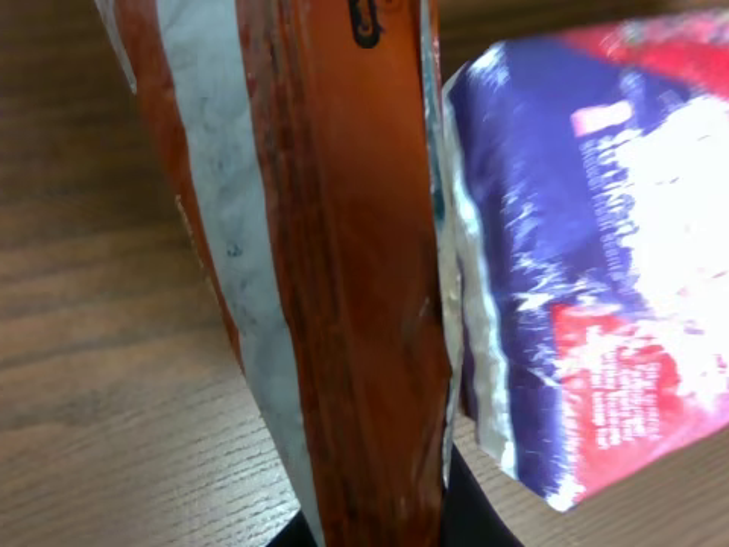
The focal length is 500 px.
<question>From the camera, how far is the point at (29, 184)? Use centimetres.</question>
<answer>15.0 cm.</answer>
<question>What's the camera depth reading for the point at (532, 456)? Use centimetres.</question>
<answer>14.0 cm.</answer>
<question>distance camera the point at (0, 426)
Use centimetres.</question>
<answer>15.4 cm.</answer>
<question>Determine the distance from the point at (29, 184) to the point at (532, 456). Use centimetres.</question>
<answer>16.7 cm.</answer>
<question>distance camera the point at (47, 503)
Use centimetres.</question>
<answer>15.9 cm.</answer>
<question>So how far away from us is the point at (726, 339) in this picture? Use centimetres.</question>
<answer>13.6 cm.</answer>
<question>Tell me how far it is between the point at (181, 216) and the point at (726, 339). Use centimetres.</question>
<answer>16.9 cm.</answer>
